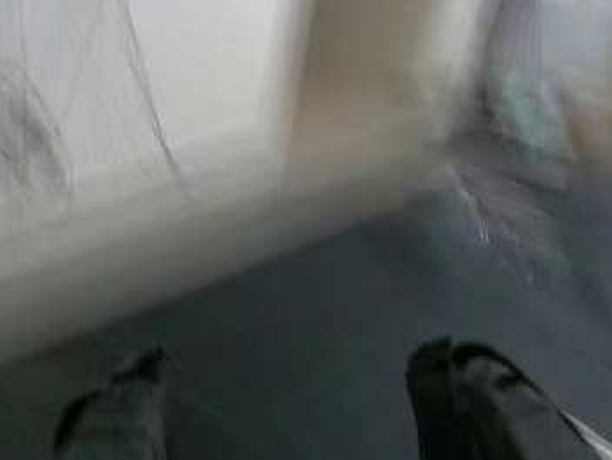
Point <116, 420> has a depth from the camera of 7.6 centimetres.
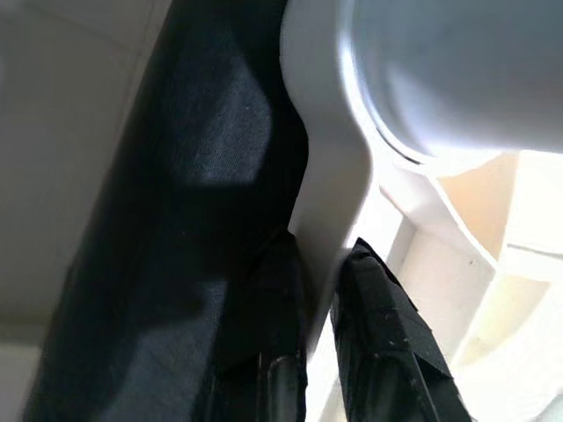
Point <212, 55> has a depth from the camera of 9.3 centimetres.
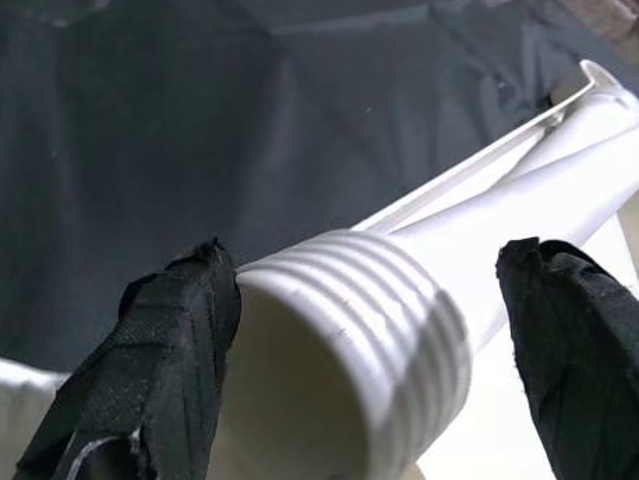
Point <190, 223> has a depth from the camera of 19.4 centimetres.
